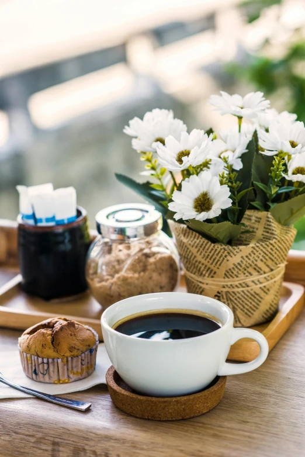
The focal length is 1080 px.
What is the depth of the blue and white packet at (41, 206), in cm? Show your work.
Edge pixels: (41, 184), (48, 225)
True size ≈ 3.8 cm
Size in the image = √((48 - 41)² + (225 - 184)²) = 42 px
Depth = focal length × true size / size in the image = 1080 × 3.8 / 42 = 97.7 cm
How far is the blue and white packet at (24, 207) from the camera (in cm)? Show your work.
Edge pixels: (21, 185), (28, 224)
True size ≈ 3.7 cm
Size in the image = √((28 - 21)² + (224 - 185)²) = 40 px
Depth = focal length × true size / size in the image = 1080 × 3.7 / 40 = 99.9 cm
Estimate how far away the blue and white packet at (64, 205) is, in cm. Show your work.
Edge pixels: (64, 187), (66, 224)
True size ≈ 3.4 cm
Size in the image = √((66 - 64)² + (224 - 187)²) = 37 px
Depth = focal length × true size / size in the image = 1080 × 3.4 / 37 = 99.2 cm
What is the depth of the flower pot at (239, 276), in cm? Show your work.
Edge pixels: (171, 233), (296, 233)
True size ≈ 10.5 cm
Size in the image = 296 - 171 = 125 px
Depth = focal length × true size / size in the image = 1080 × 10.5 / 125 = 90.7 cm
